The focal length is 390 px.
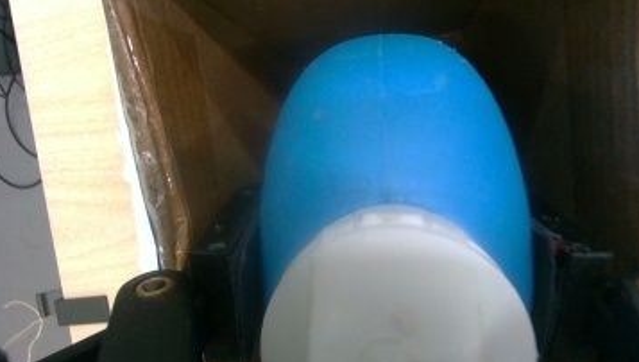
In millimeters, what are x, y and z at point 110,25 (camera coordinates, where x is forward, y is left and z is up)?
(79, 41, 31)

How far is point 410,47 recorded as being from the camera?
0.268 feet

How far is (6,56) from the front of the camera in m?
1.037

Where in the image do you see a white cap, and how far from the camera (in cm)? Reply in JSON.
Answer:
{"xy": [398, 314], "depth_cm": 5.4}

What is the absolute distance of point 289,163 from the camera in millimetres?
78

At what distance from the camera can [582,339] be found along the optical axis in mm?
69

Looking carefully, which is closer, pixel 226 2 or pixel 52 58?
pixel 226 2

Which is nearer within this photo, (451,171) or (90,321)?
(451,171)

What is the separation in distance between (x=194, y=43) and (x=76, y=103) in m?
0.238

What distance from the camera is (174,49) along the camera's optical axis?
9.4 cm

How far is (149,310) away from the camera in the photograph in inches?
2.46

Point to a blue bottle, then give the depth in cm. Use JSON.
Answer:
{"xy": [392, 176], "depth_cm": 6.9}

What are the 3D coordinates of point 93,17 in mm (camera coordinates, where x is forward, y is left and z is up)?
(281, 157, 115)

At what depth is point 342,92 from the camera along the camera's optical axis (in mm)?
78

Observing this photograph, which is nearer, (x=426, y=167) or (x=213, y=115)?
(x=426, y=167)

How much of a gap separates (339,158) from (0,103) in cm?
133.3

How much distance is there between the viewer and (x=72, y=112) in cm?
29.3

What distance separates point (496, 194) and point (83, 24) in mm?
312

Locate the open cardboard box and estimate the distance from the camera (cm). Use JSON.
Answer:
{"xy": [589, 104], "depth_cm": 8.2}

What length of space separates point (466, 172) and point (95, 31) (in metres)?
0.299
